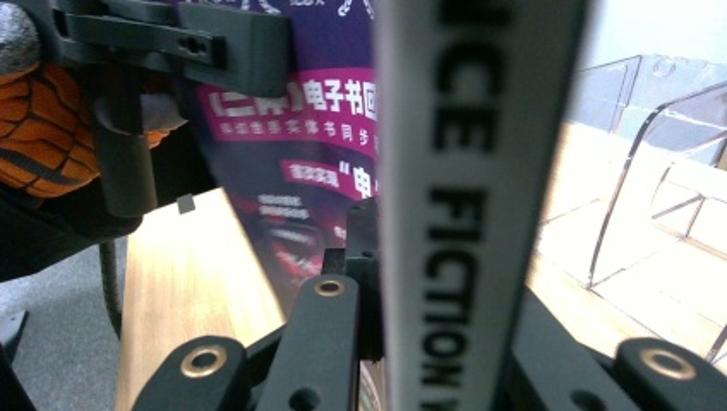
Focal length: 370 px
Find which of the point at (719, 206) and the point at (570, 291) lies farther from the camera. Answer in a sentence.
I'd go with the point at (719, 206).
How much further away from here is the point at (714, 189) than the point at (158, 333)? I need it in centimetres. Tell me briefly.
by 5.5 centimetres
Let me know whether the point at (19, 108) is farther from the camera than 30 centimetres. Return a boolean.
false
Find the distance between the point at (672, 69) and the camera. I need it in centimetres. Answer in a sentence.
I'd say 29.6 centimetres.
